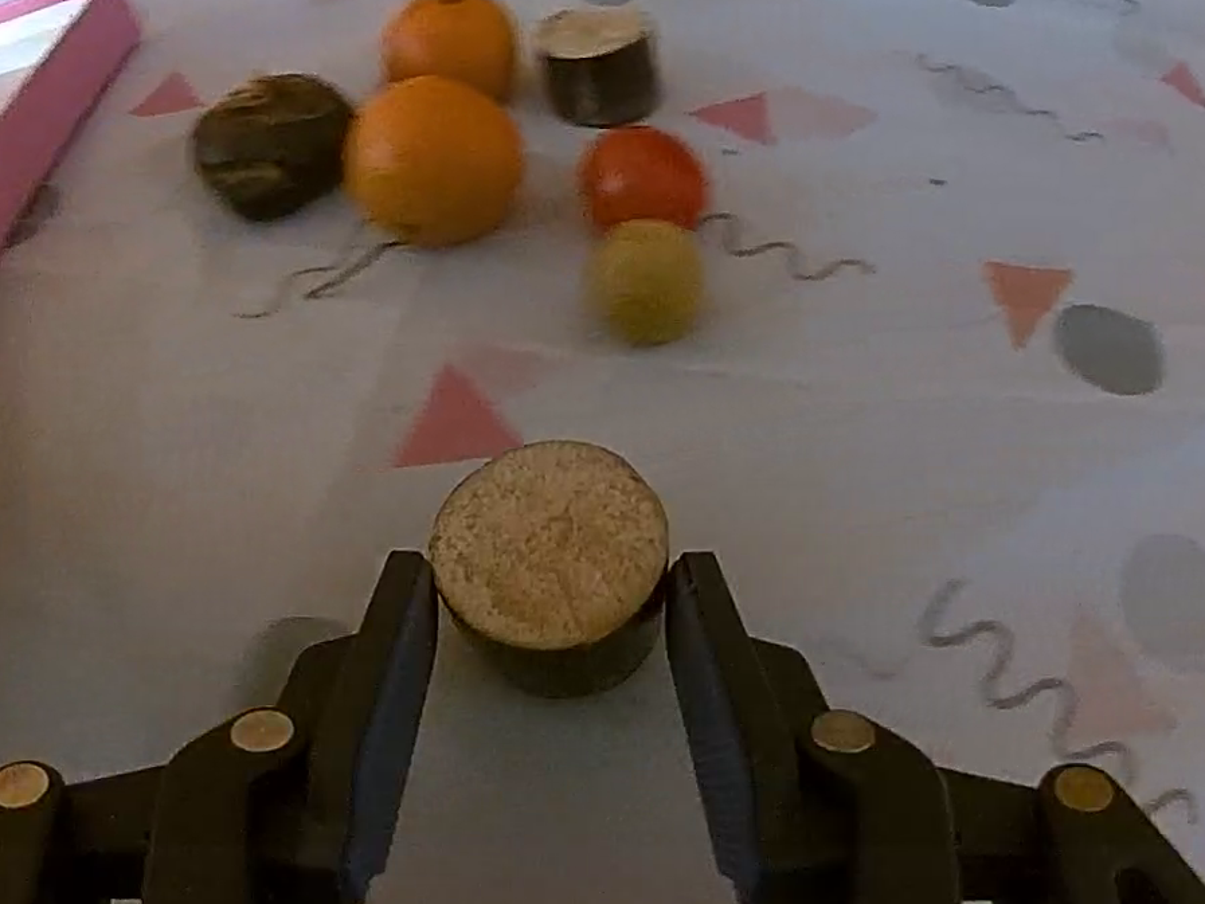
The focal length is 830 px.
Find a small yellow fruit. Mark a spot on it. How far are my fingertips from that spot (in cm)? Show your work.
Where the fingertips would meet: pixel (553, 579), depth ≈ 12.9 cm
Small yellow fruit: pixel (645, 267), depth ≈ 16.0 cm
Forward = object depth - fingertip depth = 16.0 - 12.9 = 3.1 cm
Right of the fingertips ≈ 1.8 cm
Down from the fingertips ≈ -5.3 cm
Total distance = √(forward² + right² + down²) = √(3.1² + 1.8² + (-5.3)²) = 6.4 cm
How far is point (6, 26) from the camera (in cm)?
27.2
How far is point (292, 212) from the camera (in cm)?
20.8
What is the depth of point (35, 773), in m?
0.065
